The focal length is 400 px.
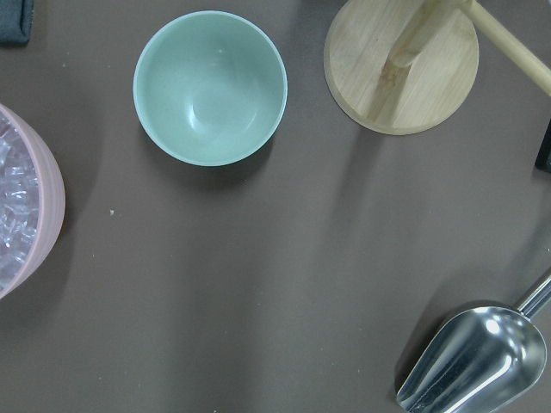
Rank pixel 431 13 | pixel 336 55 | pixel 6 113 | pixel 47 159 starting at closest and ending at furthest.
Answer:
pixel 431 13
pixel 6 113
pixel 47 159
pixel 336 55

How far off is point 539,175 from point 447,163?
3.62 inches

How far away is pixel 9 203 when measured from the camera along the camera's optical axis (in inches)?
13.84

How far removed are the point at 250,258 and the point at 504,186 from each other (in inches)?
10.38

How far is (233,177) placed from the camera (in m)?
0.403

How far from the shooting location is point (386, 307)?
1.316 feet

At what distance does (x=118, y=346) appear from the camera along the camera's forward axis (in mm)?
408

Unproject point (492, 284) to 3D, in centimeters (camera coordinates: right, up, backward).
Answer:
(21.5, -7.9, -39.8)

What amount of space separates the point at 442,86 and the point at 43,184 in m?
0.367

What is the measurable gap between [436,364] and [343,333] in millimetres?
92

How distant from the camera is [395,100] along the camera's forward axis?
1.274 ft

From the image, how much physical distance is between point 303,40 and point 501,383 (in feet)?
1.245

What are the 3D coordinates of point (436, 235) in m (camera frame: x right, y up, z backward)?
(0.161, -0.030, -0.398)

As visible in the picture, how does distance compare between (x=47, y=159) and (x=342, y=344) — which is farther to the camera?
(x=342, y=344)

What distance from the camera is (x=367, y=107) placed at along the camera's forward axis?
389mm

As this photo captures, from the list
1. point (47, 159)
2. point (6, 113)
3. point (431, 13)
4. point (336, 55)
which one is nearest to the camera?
point (431, 13)

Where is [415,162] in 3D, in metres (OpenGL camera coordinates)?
(0.139, 0.043, -0.398)

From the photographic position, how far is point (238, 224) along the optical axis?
1.324 feet

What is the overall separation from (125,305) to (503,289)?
1.253ft

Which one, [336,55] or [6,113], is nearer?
[6,113]

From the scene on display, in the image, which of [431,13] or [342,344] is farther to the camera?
[342,344]

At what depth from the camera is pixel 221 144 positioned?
388 millimetres

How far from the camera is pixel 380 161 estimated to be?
39.9 cm
